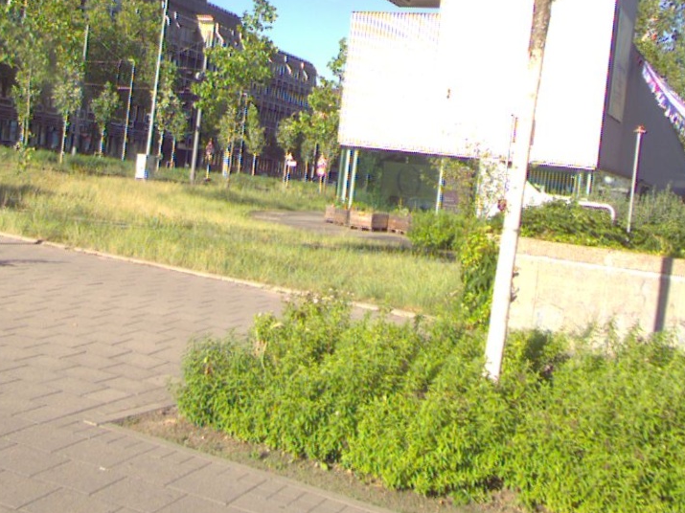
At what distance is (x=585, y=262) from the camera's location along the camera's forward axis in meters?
8.95

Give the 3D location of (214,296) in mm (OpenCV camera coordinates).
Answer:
(-1270, 371, 9220)

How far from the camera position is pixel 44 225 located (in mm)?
12449

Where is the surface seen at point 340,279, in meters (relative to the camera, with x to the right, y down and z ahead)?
(-0.05, 0.25, 11.10)

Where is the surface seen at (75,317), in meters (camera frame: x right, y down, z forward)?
(-2.12, 0.46, 7.33)

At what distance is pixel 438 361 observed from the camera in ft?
20.2

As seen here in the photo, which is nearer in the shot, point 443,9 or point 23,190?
point 23,190

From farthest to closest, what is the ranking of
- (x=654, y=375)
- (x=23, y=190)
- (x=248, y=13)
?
(x=248, y=13)
(x=23, y=190)
(x=654, y=375)

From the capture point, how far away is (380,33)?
3510 centimetres

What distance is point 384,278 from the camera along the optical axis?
12.2m

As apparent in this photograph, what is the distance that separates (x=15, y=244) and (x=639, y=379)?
8.30m

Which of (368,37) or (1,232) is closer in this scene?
(1,232)

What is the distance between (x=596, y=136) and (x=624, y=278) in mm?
24340

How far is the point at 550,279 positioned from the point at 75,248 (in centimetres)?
574

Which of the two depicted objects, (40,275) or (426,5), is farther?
(426,5)

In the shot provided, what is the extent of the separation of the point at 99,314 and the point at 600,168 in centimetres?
2745

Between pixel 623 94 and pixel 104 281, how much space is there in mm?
28947

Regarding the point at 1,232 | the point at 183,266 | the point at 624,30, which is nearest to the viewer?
the point at 183,266

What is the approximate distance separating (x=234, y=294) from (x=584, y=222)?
4.27 meters

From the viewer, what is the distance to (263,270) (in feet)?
35.4

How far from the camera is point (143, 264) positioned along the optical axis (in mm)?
10908

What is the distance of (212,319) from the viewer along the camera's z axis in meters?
8.01

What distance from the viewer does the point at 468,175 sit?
1006 inches
